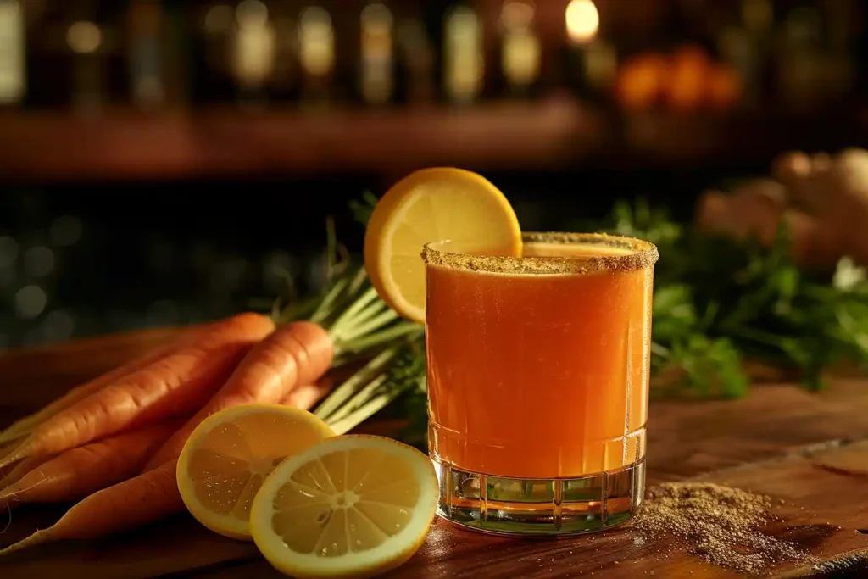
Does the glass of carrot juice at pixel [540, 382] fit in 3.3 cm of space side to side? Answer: no
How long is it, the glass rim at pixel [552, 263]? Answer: 8.0 cm
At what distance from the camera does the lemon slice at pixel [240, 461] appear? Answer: 52.5 cm
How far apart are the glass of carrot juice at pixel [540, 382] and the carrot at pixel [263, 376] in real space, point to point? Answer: 12.7 cm
